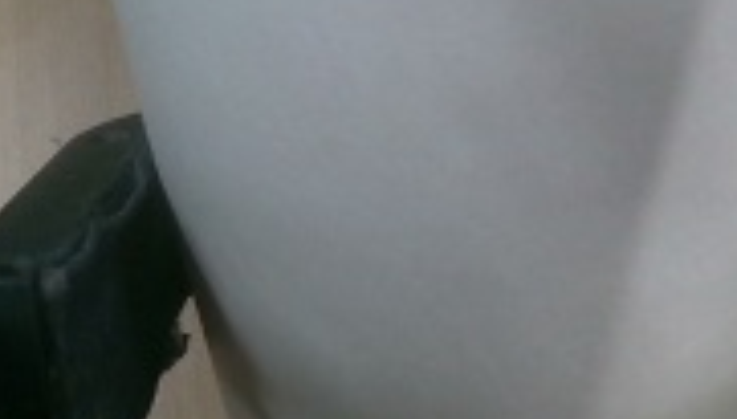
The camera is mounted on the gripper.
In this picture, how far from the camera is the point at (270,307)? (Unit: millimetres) Approximately 75 millimetres.
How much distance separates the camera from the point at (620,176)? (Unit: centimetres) Roughly 5.8 centimetres from the viewpoint.
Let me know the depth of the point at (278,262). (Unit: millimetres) Depth: 71 millimetres.
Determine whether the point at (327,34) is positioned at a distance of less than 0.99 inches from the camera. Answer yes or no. No
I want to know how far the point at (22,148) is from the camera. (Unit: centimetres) I'd estimate 19.4 centimetres.
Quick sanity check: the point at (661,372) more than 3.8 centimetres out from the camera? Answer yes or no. Yes
